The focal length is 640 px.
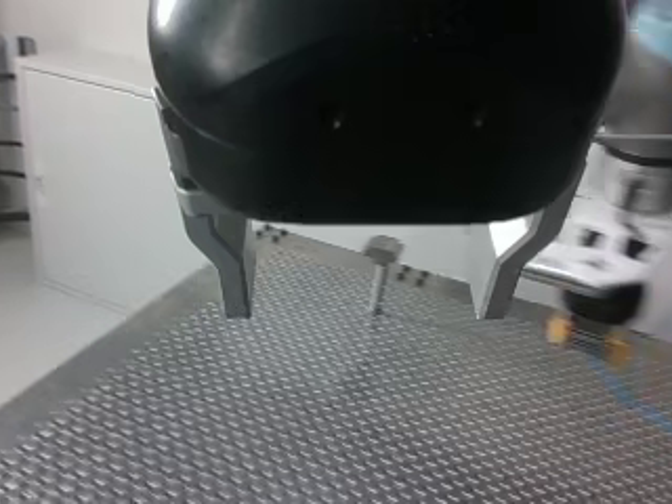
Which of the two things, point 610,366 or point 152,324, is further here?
point 610,366

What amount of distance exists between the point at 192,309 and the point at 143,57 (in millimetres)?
1299

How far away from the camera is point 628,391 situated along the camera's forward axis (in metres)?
0.765

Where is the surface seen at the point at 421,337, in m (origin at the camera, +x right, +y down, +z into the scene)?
(0.108, 0.109, 0.813)

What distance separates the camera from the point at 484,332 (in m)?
0.844

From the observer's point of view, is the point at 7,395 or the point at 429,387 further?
the point at 7,395

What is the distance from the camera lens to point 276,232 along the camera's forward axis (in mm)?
1034

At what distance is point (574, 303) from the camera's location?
1.996 ft

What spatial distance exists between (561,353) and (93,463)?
0.572 metres

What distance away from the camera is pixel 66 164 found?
1801mm

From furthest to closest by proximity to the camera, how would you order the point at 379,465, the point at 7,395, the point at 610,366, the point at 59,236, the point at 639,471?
the point at 59,236
the point at 7,395
the point at 610,366
the point at 639,471
the point at 379,465

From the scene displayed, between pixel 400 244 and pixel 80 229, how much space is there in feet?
4.520

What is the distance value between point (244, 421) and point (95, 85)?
4.237 ft

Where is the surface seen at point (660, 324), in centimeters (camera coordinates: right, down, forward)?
(65.8, 14.8, 131.5)

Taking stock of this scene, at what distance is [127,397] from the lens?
2.088ft

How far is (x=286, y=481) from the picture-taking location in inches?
22.35

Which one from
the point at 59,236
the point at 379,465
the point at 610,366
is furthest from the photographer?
the point at 59,236

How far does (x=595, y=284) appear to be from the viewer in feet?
1.839

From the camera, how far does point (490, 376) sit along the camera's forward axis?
2.475 feet

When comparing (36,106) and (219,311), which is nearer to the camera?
(219,311)

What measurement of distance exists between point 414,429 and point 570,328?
7.42 inches

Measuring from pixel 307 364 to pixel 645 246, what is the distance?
14.49 inches

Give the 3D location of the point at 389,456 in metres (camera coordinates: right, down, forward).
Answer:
(0.052, 0.199, 0.615)
